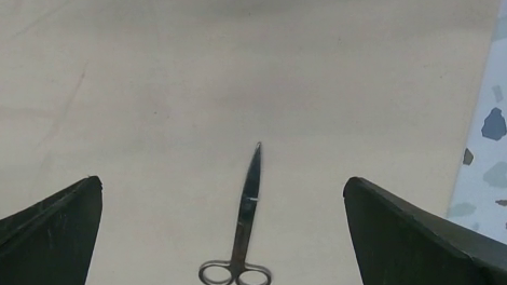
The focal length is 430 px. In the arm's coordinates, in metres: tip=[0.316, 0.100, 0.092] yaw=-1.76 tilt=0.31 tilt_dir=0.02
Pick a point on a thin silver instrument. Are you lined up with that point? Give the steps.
Thin silver instrument: pixel (237, 266)
Where the gripper would land: (234, 85)
Offset right in the image ~ 0.004 m
Offset up in the image ~ -0.146 m
Image right, in the arm's axes = (cos(yaw), sin(yaw)) = (cos(-1.76), sin(-1.76)) = (-0.188, -0.982)
Image up, in the arm's axes = (-sin(yaw), cos(yaw)) = (0.982, -0.188)
Move = offset right * image right + offset up * image up = 0.004 * (-0.188, -0.982) + (-0.146) * (0.982, -0.188) = (-0.144, 0.024) m
New position = tip + move = (0.316, 0.100) + (-0.144, 0.024) = (0.172, 0.124) m
Distance to move = sqrt((-0.144)**2 + 0.024**2) = 0.146 m
Lined up (within 0.02 m)? 0.146 >= 0.02, so no
